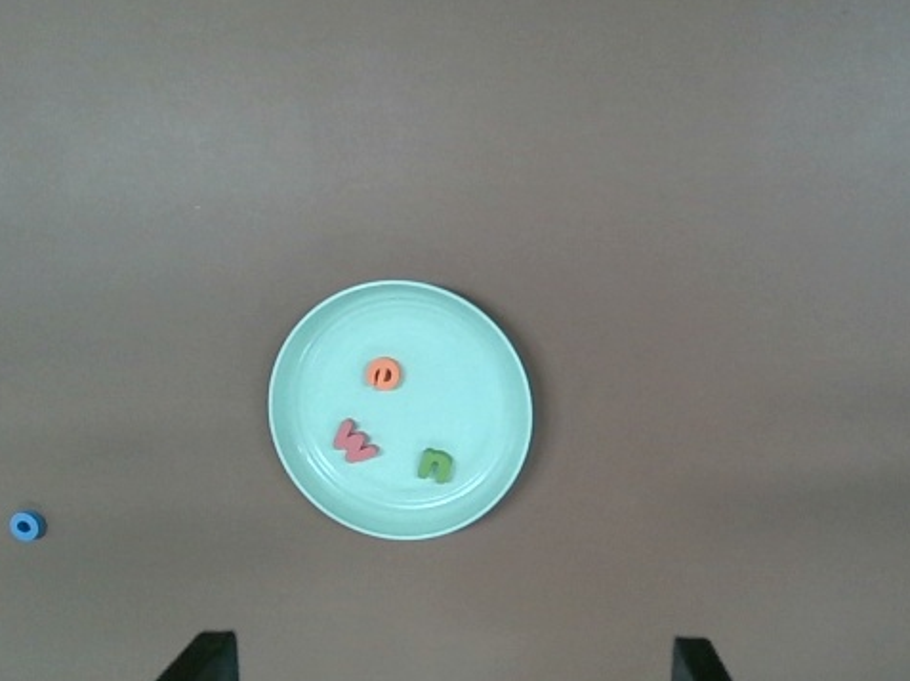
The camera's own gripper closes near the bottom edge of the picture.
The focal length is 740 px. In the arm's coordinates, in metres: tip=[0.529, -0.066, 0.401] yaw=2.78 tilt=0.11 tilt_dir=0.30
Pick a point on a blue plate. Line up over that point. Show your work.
Blue plate: at (449, 430)
Spot straight below the gripper: (535, 368)
Error right in the picture: about -0.065 m
Error up in the picture: about -0.048 m
Picture right, in the arm's axes = (cos(yaw), sin(yaw)) = (cos(2.78), sin(2.78)) = (-0.935, 0.354)
Picture up, in the arm's axes = (-sin(yaw), cos(yaw)) = (-0.354, -0.935)
Move = error right * picture right + error up * picture up = -0.065 * (-0.935, 0.354) + (-0.048) * (-0.354, -0.935) = (0.078, 0.022) m
New position = tip + move = (0.529, -0.066) + (0.078, 0.022) = (0.607, -0.044) m
Length of the move = sqrt(0.078^2 + 0.022^2) = 0.081 m
Lined up before the move (within 0.02 m)? 0.081 >= 0.02, so no
